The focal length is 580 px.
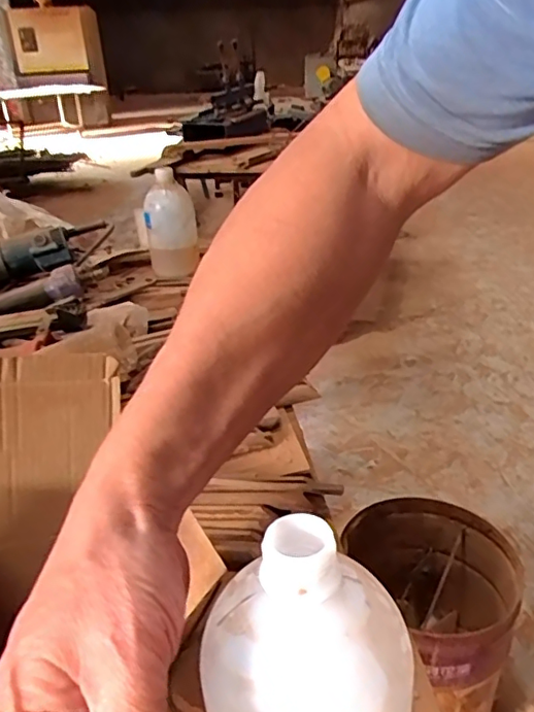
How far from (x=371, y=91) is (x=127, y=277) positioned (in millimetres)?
973

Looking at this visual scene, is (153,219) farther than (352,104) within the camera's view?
Yes

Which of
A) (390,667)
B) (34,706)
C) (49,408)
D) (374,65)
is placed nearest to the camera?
(34,706)

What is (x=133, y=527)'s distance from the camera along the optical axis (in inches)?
9.12

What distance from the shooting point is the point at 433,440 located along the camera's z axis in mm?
1787

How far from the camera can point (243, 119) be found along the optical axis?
2416 mm

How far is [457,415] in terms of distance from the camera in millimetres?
1906

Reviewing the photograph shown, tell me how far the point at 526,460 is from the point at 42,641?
1727 millimetres

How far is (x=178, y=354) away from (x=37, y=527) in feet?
0.555

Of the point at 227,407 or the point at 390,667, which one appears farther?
the point at 227,407

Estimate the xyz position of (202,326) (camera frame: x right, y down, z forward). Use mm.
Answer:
(-31, -14, 280)

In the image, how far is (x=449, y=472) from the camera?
165.9 cm

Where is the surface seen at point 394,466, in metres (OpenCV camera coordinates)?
(0.372, 0.322, 1.686)

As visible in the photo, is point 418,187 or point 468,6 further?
point 418,187

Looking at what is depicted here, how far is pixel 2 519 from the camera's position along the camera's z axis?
1.141 feet

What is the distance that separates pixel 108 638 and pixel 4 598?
205 mm

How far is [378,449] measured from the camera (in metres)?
1.765

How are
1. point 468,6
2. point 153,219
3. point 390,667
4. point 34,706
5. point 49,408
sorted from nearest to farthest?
point 34,706 → point 390,667 → point 468,6 → point 49,408 → point 153,219

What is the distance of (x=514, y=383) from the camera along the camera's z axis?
2.043 m

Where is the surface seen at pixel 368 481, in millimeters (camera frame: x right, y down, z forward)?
(286, 355, 1627)

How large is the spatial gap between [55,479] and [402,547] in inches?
34.70

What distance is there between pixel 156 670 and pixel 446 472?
157.7 cm

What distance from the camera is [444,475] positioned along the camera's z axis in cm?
165.3
